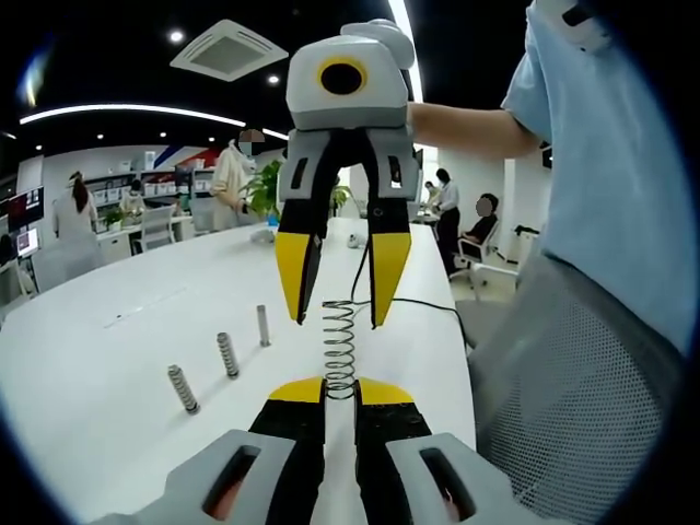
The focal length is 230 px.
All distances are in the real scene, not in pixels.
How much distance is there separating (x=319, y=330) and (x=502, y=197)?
5.051 m

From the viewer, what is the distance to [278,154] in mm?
5345

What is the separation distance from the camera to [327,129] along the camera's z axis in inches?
5.40

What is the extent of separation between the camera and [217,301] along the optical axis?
15.83 inches

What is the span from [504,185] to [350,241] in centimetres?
452.5

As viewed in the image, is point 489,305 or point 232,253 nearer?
point 232,253

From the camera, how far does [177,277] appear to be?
0.510m

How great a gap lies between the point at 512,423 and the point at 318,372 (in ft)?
0.751

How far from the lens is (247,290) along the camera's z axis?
459 mm

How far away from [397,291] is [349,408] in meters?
0.320

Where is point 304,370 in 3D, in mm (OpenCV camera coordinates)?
(-47, 116, 252)

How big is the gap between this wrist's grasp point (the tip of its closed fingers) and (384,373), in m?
0.155

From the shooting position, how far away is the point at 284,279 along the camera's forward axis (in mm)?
120

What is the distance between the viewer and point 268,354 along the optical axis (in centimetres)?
27.3

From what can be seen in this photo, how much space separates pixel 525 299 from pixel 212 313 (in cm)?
47.2

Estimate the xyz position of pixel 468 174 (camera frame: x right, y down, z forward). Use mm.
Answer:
(2778, -2176, 4303)

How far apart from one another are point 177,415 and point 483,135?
1.554 ft

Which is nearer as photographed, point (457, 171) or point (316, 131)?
point (316, 131)

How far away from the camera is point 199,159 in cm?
460.1

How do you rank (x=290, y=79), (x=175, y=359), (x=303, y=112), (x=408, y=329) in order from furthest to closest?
(x=408, y=329), (x=175, y=359), (x=303, y=112), (x=290, y=79)

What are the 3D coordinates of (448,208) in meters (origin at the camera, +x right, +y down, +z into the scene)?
(1.641, -0.996, 3.273)

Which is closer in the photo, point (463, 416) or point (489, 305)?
point (463, 416)

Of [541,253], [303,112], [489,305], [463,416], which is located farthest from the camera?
[489,305]

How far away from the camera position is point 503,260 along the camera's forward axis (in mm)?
3746

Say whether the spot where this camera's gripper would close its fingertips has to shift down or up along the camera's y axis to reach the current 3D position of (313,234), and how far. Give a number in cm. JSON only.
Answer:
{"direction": "up", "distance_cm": 7.9}

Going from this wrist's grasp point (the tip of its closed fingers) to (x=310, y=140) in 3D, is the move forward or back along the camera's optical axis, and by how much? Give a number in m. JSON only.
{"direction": "forward", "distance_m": 0.022}

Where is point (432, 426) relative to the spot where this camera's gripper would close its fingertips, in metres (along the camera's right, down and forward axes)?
(0.081, 0.088, 0.058)
